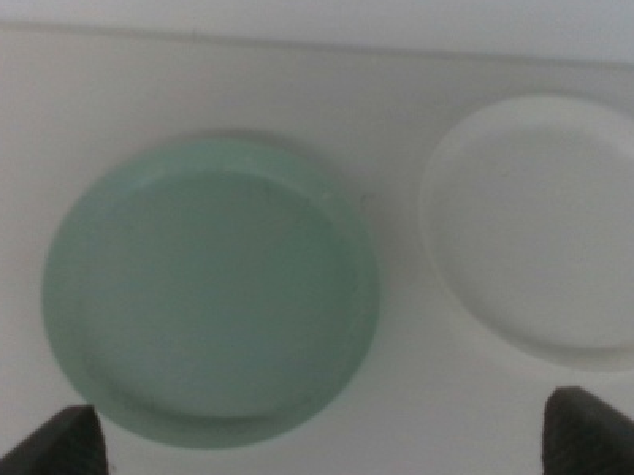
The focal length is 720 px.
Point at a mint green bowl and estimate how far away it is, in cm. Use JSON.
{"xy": [210, 288], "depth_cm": 42.4}
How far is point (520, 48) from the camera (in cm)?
50.2
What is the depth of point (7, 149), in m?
0.455
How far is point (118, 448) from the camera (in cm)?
38.2
